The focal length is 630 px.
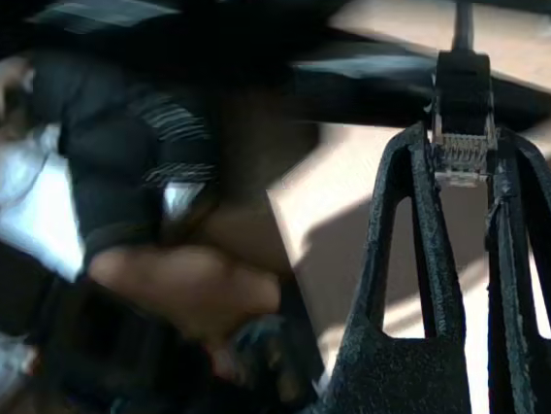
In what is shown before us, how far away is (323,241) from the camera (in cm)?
56.7

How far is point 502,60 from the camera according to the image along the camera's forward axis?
49.1 cm

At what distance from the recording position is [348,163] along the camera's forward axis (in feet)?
1.914

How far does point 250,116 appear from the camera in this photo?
165 mm

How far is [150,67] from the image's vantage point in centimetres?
16.0

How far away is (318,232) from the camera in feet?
1.889

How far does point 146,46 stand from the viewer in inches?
6.13
